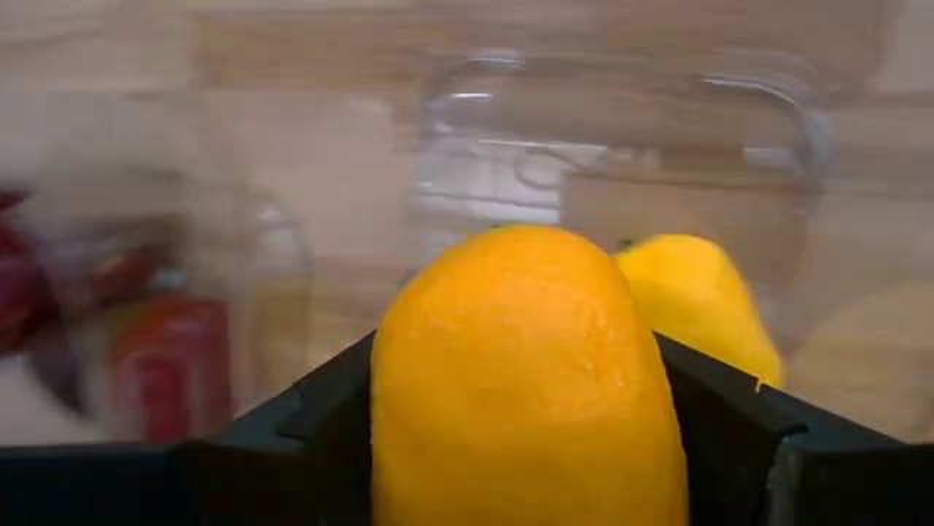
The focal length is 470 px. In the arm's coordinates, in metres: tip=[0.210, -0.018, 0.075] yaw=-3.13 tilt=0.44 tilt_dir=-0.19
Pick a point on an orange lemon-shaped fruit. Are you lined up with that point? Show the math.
Orange lemon-shaped fruit: pixel (526, 383)
Where the gripper would land: (521, 344)
Gap right in the picture ≈ 0.014 m
Gap up in the picture ≈ 0.013 m, ignoring height (the point only appears below the landing spot because of the viewpoint)
Picture right, in the arm's axes = (cos(yaw), sin(yaw)) = (cos(-3.13), sin(-3.13)) = (-1.000, -0.012)
Picture up, in the arm's axes = (-sin(yaw), cos(yaw)) = (0.012, -1.000)
Move = gap right × picture right + gap up × picture up = 0.014 × (-1.000, -0.012) + 0.013 × (0.012, -1.000) = (-0.014, -0.013) m
Target = tip + move = (0.210, -0.018) + (-0.014, -0.013) = (0.196, -0.031) m
Length of the move = √((-0.014)² + (-0.013)²) = 0.019 m
Lined up (within 0.02 m)? 0.019 < 0.02, so yes
